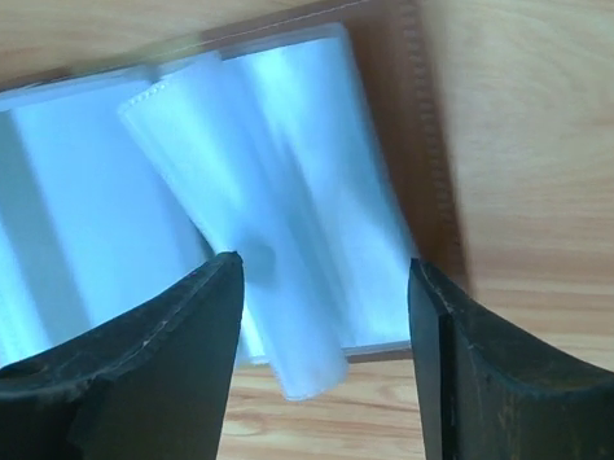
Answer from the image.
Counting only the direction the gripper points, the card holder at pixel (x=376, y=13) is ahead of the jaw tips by 5.4 cm.
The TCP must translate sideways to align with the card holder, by 1.4 cm to the right.
